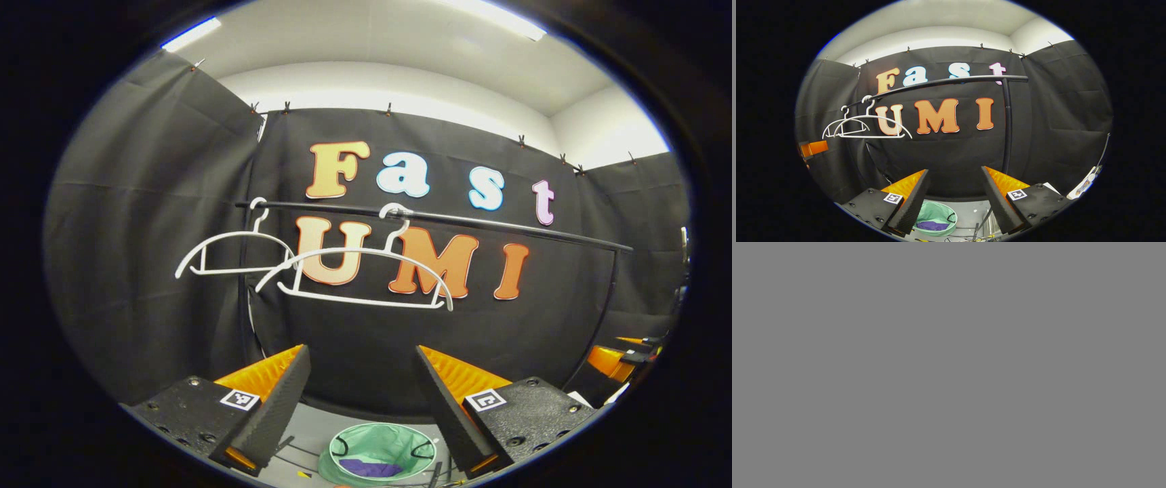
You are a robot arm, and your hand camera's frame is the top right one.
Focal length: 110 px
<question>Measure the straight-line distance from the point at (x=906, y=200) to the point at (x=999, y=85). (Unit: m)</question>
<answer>1.109 meters</answer>
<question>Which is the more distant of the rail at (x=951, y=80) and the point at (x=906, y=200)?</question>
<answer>the rail at (x=951, y=80)</answer>
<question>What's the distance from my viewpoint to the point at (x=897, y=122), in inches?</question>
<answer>36.5 inches</answer>
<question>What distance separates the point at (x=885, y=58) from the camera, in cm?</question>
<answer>87.9 centimeters</answer>
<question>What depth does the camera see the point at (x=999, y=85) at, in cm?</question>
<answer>91.5 centimeters</answer>
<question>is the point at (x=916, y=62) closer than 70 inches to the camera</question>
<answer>yes</answer>
